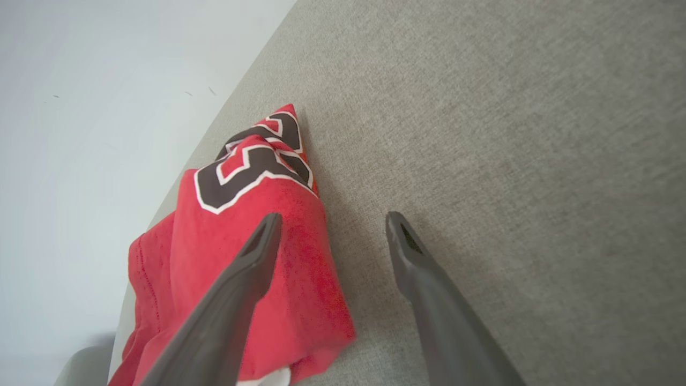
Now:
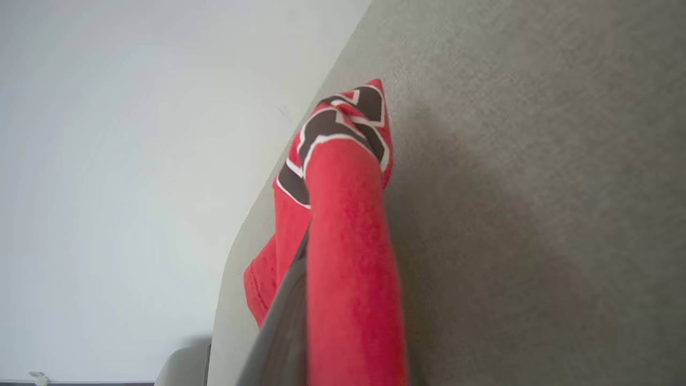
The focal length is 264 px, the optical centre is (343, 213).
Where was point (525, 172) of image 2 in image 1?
[363, 141]
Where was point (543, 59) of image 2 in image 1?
[385, 60]
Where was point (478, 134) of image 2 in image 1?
[342, 113]
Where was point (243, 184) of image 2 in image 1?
[162, 160]
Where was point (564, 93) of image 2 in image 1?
[391, 84]
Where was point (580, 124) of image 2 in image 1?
[395, 107]
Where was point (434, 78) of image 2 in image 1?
[324, 67]
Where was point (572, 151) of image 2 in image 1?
[388, 126]
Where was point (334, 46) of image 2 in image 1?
[266, 31]
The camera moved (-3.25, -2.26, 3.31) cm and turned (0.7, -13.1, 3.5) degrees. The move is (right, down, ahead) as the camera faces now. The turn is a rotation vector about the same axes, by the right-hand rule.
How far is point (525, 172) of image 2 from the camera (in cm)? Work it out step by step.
Match in image 1: (363, 141)
Lens distortion: small
Without the rotation = (363, 141) rotated by (-0.7, 13.1, -3.5) degrees = (421, 138)
Disparity in x = 421 - 525 = -104 px
Pixels from centre = 421 - 343 = 78 px
Depth = (focal length * move right - pixels from centre * move ahead) / disparity = (264 * (-3.25) - 78 * 3.31) / (-104) = (-858 - 258.18) / (-104) = -1116.18 / (-104) = 10.7 cm
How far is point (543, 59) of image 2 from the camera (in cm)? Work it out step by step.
Match in image 1: (385, 60)
Lens distortion: too large to triangulate
Estimated depth ≈ 10.7 cm
